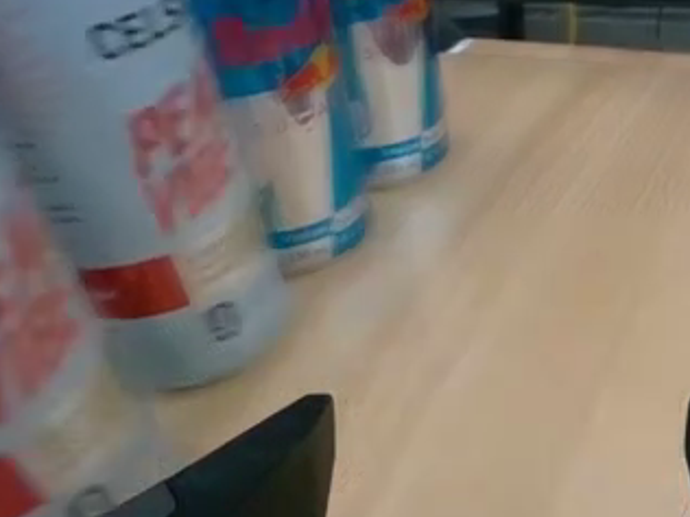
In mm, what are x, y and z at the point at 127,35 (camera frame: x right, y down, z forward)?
(-44, -46, 156)

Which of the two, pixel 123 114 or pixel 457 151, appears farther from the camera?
pixel 457 151

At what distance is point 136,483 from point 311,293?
86 millimetres

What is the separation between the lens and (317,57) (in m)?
0.211

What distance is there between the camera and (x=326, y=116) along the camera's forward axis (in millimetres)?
219

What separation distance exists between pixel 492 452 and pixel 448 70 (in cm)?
24.6

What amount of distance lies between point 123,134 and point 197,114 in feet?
0.062

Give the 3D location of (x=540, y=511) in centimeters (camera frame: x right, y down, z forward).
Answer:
(4.4, 5.7, 15.1)

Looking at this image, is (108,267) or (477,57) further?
(477,57)

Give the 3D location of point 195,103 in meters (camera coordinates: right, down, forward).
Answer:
(-0.034, -0.036, 0.173)

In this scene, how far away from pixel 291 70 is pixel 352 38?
0.046 m

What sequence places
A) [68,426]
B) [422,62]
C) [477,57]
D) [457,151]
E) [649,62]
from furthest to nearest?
[477,57]
[649,62]
[457,151]
[422,62]
[68,426]

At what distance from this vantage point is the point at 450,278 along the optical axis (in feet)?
0.744

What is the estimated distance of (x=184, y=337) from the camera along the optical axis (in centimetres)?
19.4

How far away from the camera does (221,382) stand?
0.678 ft

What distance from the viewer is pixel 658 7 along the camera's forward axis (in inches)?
109.75

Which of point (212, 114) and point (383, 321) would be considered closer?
point (212, 114)

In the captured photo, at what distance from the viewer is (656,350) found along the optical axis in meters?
0.182

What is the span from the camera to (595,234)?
23.0 centimetres

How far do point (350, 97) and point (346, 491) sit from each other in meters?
0.127

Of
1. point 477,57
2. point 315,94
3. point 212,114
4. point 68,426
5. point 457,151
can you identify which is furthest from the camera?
point 477,57

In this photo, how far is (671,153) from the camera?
26.2 centimetres

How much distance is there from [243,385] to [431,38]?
146 millimetres
